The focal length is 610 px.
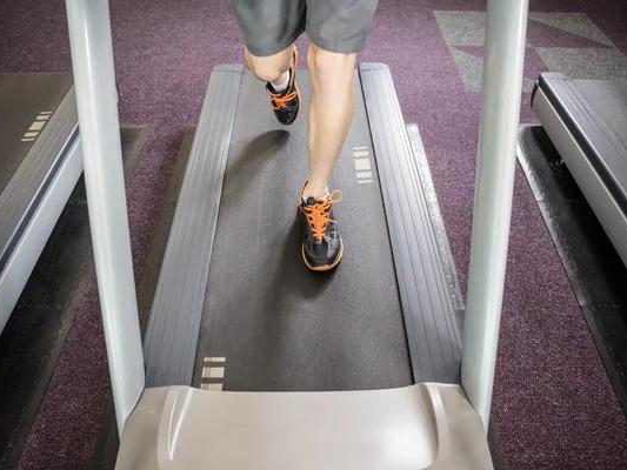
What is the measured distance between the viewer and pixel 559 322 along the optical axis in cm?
155

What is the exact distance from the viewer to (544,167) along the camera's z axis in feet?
6.89

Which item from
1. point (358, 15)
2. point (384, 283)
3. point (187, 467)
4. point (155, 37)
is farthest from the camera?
point (155, 37)

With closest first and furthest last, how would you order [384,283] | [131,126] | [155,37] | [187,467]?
1. [187,467]
2. [384,283]
3. [131,126]
4. [155,37]

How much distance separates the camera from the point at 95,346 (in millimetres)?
1471

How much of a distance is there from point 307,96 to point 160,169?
585 mm

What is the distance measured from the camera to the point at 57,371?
1405 mm

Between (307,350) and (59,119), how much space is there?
1.18 m

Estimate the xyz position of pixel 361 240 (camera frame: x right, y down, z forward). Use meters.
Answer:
(0.13, 0.01, 1.64)

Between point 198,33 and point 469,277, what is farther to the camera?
point 198,33

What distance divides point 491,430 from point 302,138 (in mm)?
1130

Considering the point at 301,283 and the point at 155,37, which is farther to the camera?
the point at 155,37

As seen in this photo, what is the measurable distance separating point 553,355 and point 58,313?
1.22m

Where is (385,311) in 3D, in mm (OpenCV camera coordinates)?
(166, 178, 1427)

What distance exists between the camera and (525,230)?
6.02 ft

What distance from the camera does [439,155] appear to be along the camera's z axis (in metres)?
2.15

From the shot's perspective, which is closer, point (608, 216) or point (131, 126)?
point (608, 216)

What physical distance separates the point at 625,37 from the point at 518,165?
4.46 feet

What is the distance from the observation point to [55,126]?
1.91 m

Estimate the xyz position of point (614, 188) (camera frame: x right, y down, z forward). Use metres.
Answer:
(0.82, -0.13, 1.69)

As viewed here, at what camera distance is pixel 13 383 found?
54.1 inches

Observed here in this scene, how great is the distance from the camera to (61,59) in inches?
109

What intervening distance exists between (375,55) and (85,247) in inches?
66.0
